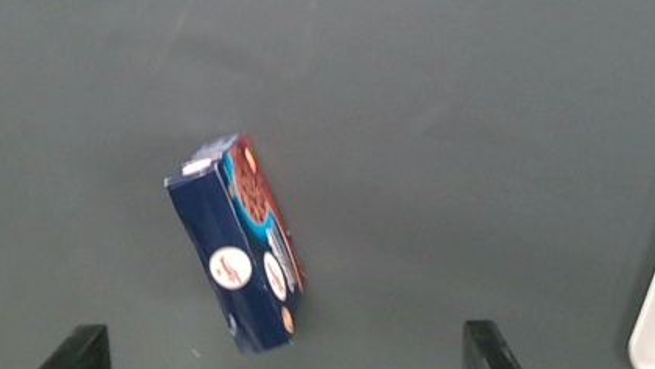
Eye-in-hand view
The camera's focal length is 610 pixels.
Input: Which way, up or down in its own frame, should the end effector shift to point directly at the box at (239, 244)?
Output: down
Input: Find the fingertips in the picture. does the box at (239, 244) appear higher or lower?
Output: higher
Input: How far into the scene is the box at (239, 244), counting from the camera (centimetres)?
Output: 45.1
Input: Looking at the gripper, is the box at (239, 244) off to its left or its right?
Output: left
